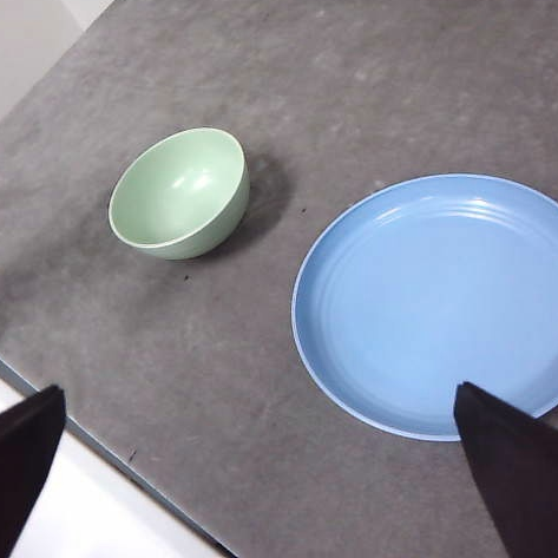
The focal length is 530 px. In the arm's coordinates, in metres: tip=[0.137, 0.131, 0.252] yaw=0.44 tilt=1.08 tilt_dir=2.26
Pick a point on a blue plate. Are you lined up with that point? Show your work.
Blue plate: pixel (451, 280)
Going straight down, the gripper lands: below the picture
Error right in the picture ~ 0.045 m
Error up in the picture ~ 0.176 m
Picture right, in the arm's axes = (cos(yaw), sin(yaw)) = (cos(0.44), sin(0.44)) = (0.905, 0.426)
Picture up, in the arm's axes = (-sin(yaw), cos(yaw)) = (-0.426, 0.905)
Move = error right * picture right + error up * picture up = 0.045 * (0.905, 0.426) + 0.176 * (-0.426, 0.905) = (-0.034, 0.178) m
New position = tip + move = (0.137, 0.131) + (-0.034, 0.178) = (0.103, 0.309) m
Length of the move = sqrt((-0.034)**2 + 0.178**2) = 0.181 m
Lined up (within 0.02 m)? 0.181 >= 0.02, so no
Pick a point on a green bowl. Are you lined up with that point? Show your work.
Green bowl: pixel (177, 203)
Going straight down, the gripper lands: below the picture
Error right in the picture ~ -0.188 m
Error up in the picture ~ 0.328 m
Picture right, in the arm's axes = (cos(yaw), sin(yaw)) = (cos(0.44), sin(0.44)) = (0.905, 0.426)
Picture up, in the arm's axes = (-sin(yaw), cos(yaw)) = (-0.426, 0.905)
Move = error right * picture right + error up * picture up = -0.188 * (0.905, 0.426) + 0.328 * (-0.426, 0.905) = (-0.310, 0.217) m
New position = tip + move = (0.137, 0.131) + (-0.310, 0.217) = (-0.173, 0.348) m
Length of the move = sqrt((-0.310)**2 + 0.217**2) = 0.378 m
Lined up (within 0.02 m)? 0.378 >= 0.02, so no
